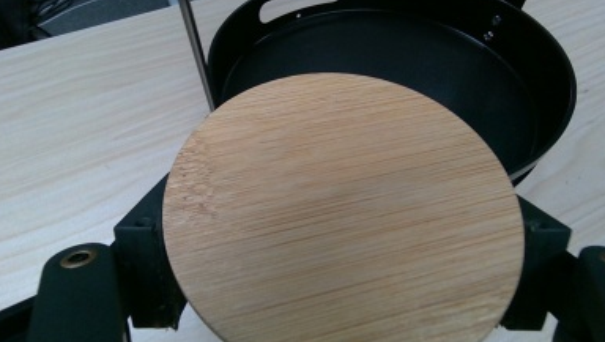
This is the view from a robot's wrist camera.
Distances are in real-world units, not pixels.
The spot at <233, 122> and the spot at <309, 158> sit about 2 cm from each other.
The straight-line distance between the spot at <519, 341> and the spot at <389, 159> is 15 cm.
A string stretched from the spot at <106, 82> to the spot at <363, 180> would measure 30 cm.
